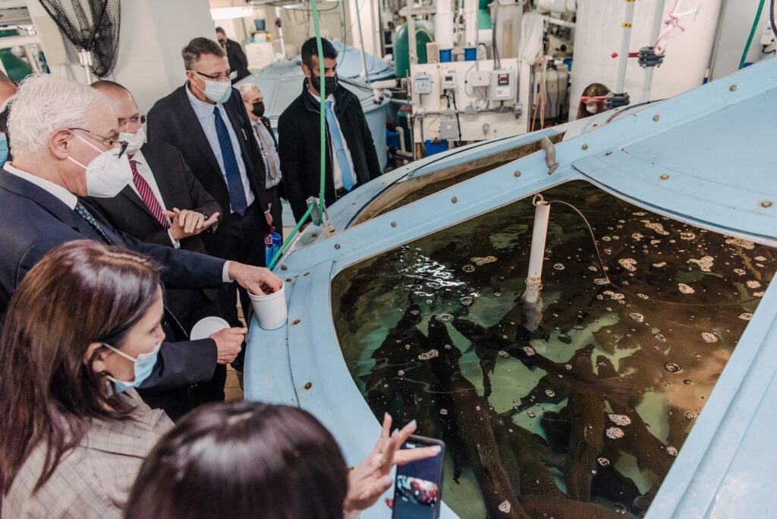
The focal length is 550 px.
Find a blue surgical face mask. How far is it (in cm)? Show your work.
Pixel: (139, 367)
Edge pixels: (114, 385), (161, 347)
Span in the image = sqrt((161 - 114)^2 + (385 - 347)^2) = 60 px
Physical span: about 11.7 cm
Depth = focal length * physical span / span in the image = 550 * 11.7 / 60 = 107.2 cm
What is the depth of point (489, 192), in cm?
165.7
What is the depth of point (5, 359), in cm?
93.0
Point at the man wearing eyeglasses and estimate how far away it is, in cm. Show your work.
Pixel: (165, 224)
Edge pixels: (123, 87), (206, 401)
Span in the image = sqrt((206 - 123)^2 + (401 - 87)^2) = 325 px
Physical span: about 111.6 cm
Depth = focal length * physical span / span in the image = 550 * 111.6 / 325 = 188.9 cm
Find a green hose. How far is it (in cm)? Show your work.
Pixel: (290, 236)
Edge pixels: (268, 268), (315, 202)
Span in the image = sqrt((315 - 268)^2 + (268 - 202)^2) = 81 px
Physical span: about 28.5 cm
Depth = focal length * physical span / span in the image = 550 * 28.5 / 81 = 193.5 cm
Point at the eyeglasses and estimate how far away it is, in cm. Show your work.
Pixel: (105, 140)
Edge pixels: (68, 128), (126, 149)
Span in the image = sqrt((126 - 68)^2 + (149 - 128)^2) = 62 px
Physical span: about 15.4 cm
Depth = focal length * physical span / span in the image = 550 * 15.4 / 62 = 136.6 cm
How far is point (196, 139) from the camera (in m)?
2.308
